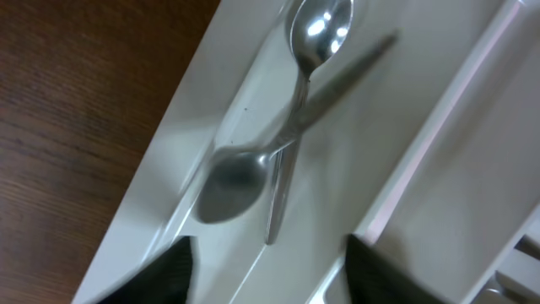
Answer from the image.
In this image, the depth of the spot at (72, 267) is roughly 15.4 cm.
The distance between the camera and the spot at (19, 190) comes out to 14.0 cm.
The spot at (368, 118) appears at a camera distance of 16.2 cm.
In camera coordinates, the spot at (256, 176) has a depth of 15.7 cm.
